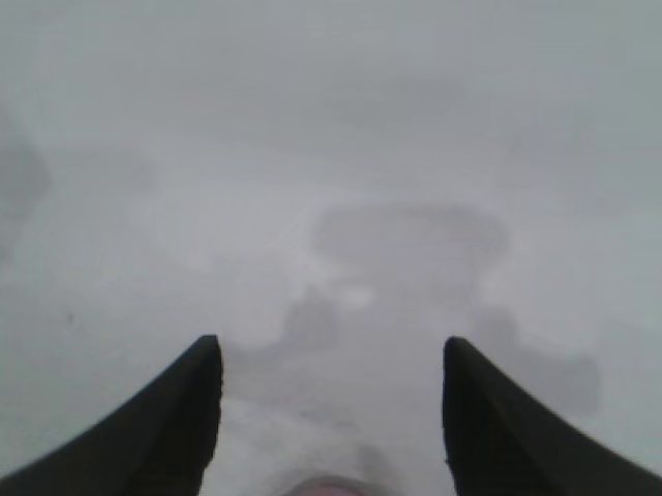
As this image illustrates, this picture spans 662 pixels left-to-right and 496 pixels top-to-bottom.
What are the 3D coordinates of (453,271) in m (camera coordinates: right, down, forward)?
(0.057, 0.016, 0.252)

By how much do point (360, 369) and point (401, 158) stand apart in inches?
4.12

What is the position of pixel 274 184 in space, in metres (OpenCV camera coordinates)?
(-0.031, -0.027, 0.271)

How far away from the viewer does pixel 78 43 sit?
0.30m

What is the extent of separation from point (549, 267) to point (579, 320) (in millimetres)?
27

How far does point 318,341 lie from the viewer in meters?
0.26

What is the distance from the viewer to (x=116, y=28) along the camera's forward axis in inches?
11.69

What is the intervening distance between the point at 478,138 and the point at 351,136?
0.06m

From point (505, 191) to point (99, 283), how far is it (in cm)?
21.0

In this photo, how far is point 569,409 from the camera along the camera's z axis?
237mm

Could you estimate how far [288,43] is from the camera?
0.28m

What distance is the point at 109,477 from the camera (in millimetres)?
69

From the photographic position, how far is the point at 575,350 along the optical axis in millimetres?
240

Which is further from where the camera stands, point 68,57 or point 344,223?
point 68,57

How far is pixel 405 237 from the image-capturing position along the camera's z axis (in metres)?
0.26

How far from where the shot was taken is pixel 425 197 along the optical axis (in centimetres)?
25.8

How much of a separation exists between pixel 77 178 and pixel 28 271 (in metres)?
0.06

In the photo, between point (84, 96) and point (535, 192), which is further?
point (84, 96)

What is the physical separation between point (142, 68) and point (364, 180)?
0.14m

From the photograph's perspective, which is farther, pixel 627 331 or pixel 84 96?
pixel 84 96

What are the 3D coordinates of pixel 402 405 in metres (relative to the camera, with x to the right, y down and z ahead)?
(0.032, 0.079, 0.248)
